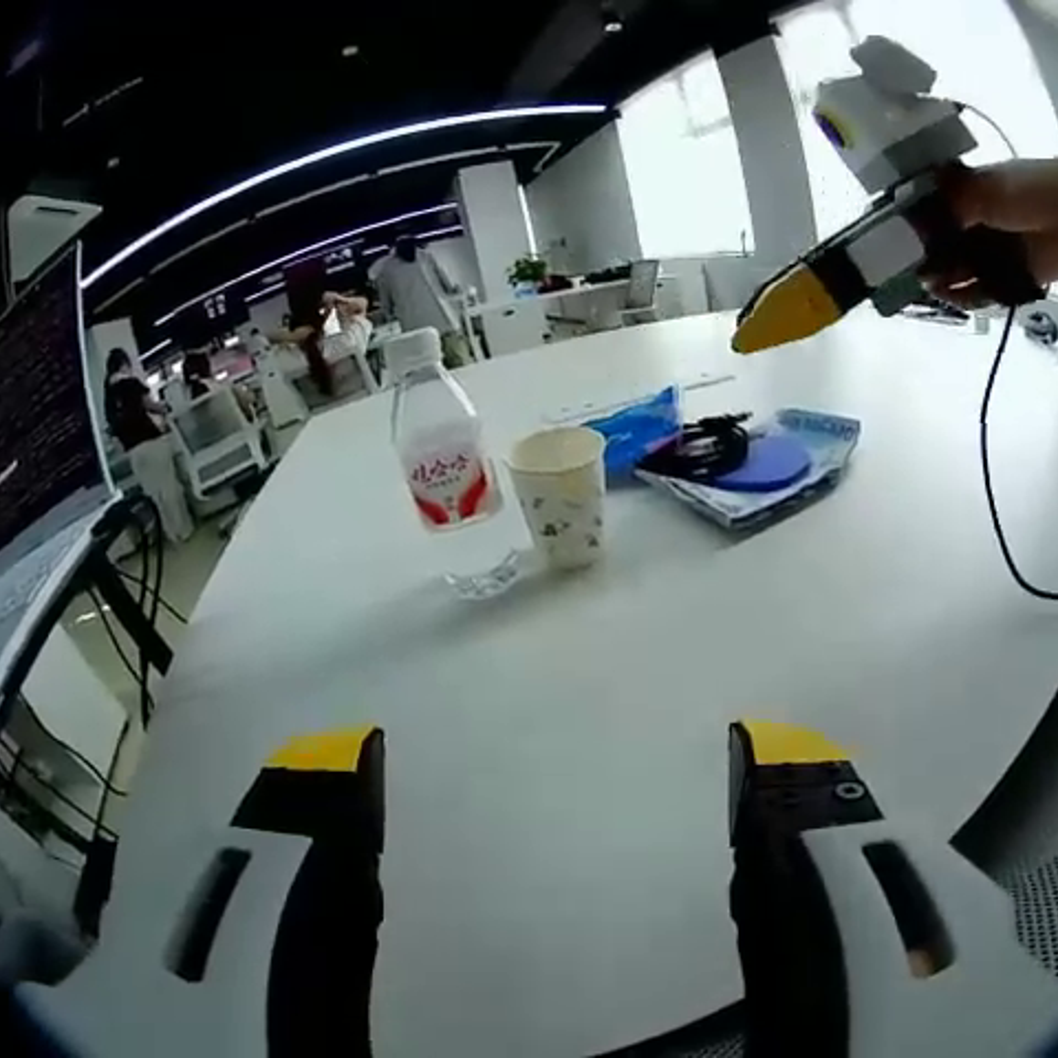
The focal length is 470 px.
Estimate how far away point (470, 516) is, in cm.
27.7
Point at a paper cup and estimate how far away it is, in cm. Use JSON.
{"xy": [565, 474], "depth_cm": 27.4}
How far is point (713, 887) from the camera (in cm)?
13.0
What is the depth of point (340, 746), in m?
0.093
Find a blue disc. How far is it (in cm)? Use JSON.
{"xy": [779, 461], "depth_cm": 37.1}
